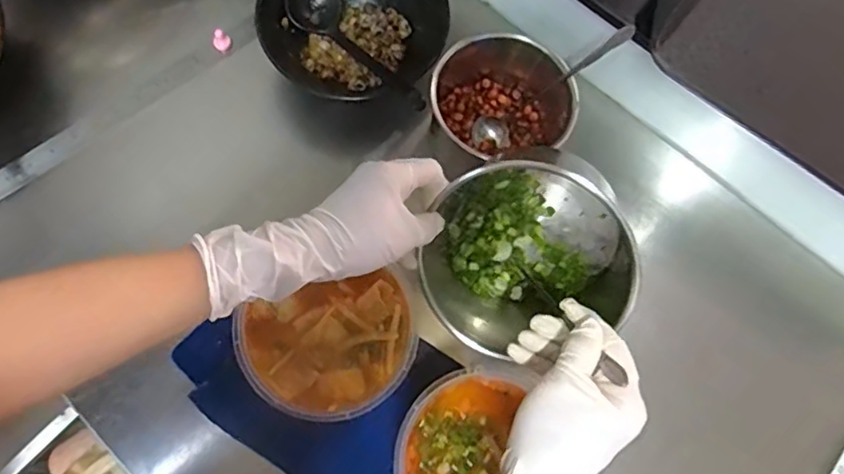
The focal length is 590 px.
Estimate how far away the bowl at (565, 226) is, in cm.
52.4
